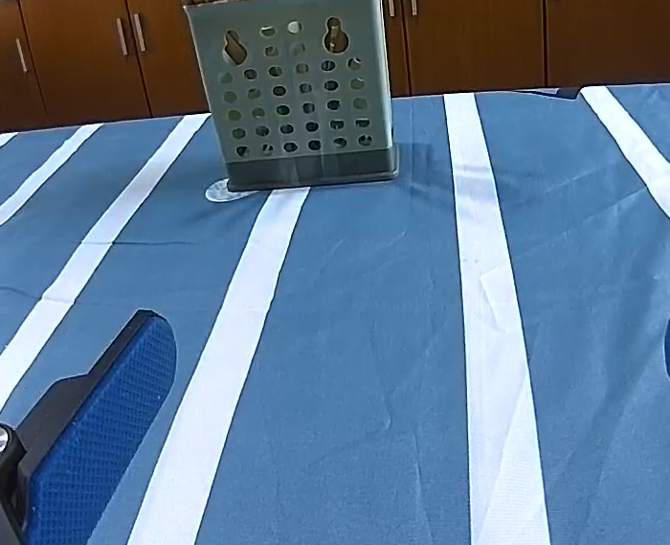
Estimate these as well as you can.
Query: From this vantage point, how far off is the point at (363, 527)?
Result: 214 mm
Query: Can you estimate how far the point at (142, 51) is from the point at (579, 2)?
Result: 1241 mm
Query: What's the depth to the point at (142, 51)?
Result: 1550 mm
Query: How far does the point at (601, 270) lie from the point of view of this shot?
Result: 303 mm
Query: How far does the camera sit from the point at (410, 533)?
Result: 208 mm
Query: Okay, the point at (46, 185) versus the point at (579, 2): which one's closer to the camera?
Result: The point at (46, 185)
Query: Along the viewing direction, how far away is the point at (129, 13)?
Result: 1486 mm
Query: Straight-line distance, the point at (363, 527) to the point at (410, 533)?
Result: 18 mm
